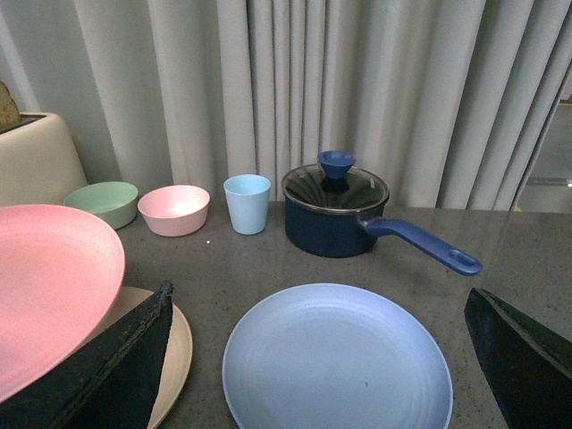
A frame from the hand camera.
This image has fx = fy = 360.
<question>What's the range from the camera to the spot at (416,156)?
a) 66.6 cm
b) 181.0 cm
c) 109.8 cm</question>
<answer>a) 66.6 cm</answer>
<question>What's the range from the camera to the spot at (4,277)?
a) 69.8 cm
b) 35.0 cm
c) 8.8 cm
d) 17.6 cm</question>
<answer>b) 35.0 cm</answer>
<question>What's the range from the camera to the spot at (49,59)?
a) 112.1 cm
b) 33.6 cm
c) 61.3 cm
d) 204.7 cm</question>
<answer>c) 61.3 cm</answer>
<question>What's the range from the camera to the spot at (521,139)?
a) 89.6 cm
b) 61.4 cm</question>
<answer>b) 61.4 cm</answer>
<question>What's the range from the camera to the spot at (196,248)?
a) 26.5 cm
b) 12.3 cm
c) 57.0 cm
d) 5.7 cm</question>
<answer>c) 57.0 cm</answer>
<question>What's the range from the camera to the spot at (160,23)?
a) 54.1 cm
b) 32.2 cm
c) 19.2 cm
d) 11.4 cm</question>
<answer>a) 54.1 cm</answer>
